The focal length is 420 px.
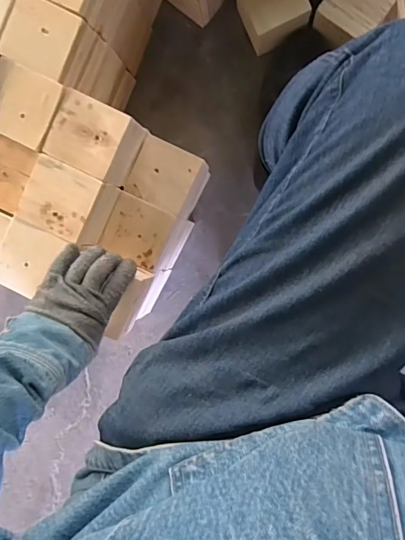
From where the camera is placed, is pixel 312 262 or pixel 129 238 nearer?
pixel 312 262

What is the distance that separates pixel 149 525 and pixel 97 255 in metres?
0.41

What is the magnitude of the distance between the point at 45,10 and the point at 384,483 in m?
0.64

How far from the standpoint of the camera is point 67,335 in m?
0.50

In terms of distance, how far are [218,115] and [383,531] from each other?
0.72m

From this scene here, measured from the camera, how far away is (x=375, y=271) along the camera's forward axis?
27.2 cm

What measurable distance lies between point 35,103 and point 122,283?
26.7 centimetres

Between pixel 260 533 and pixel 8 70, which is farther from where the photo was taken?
pixel 8 70

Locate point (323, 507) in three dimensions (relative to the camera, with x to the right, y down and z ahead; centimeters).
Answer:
(5.0, 9.7, 17.2)

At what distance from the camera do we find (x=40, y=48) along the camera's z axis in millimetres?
568

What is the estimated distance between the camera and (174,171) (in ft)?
2.08

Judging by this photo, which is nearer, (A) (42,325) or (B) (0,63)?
(A) (42,325)

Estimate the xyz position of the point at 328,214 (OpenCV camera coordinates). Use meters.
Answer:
(0.083, -0.037, 0.275)

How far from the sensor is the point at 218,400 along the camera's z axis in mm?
304

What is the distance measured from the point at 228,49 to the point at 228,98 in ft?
0.29

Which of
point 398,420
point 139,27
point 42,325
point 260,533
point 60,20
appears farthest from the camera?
point 139,27

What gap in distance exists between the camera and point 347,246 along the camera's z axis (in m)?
0.27

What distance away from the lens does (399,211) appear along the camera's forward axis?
10.24 inches

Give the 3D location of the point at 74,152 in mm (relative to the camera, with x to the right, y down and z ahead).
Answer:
(-169, -157, 576)

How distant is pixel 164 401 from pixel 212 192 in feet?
1.69

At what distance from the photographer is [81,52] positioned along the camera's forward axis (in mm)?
592

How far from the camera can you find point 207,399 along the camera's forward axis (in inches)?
12.04

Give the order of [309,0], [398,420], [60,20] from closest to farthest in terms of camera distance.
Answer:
[398,420]
[60,20]
[309,0]
